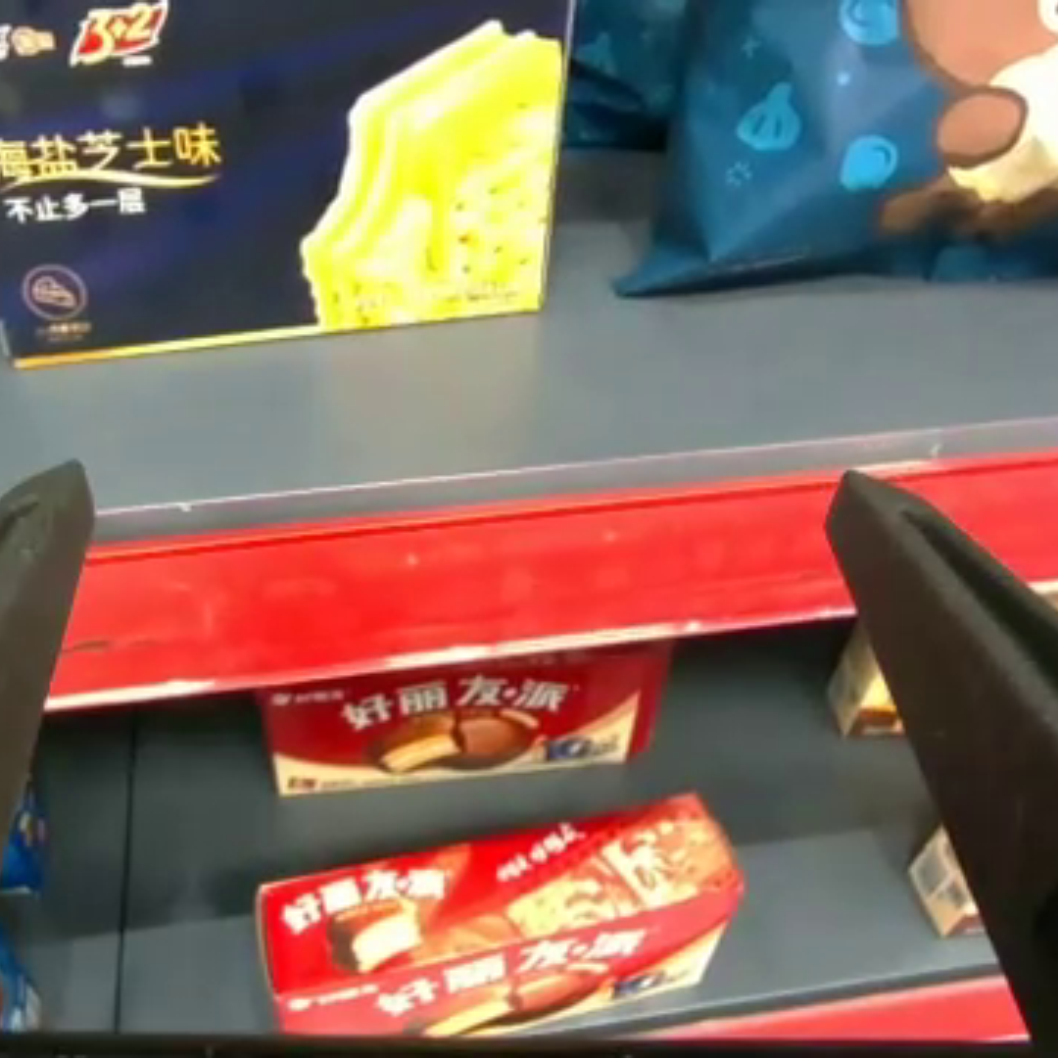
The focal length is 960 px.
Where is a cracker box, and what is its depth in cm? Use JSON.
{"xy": [477, 938], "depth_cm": 46.3}
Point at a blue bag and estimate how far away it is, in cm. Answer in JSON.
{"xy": [921, 136], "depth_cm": 26.4}
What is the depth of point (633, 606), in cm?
25.1
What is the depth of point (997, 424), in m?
0.252
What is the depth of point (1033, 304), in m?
0.303
